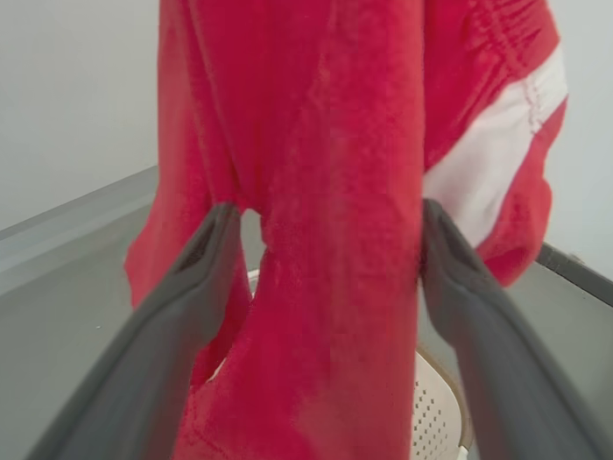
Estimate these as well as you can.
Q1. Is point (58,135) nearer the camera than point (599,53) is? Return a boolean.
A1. false

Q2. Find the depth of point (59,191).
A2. Around 72.2 centimetres.

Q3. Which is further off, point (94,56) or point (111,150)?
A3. It would be point (111,150).

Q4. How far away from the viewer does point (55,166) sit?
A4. Point (55,166) sits about 69.9 centimetres away.

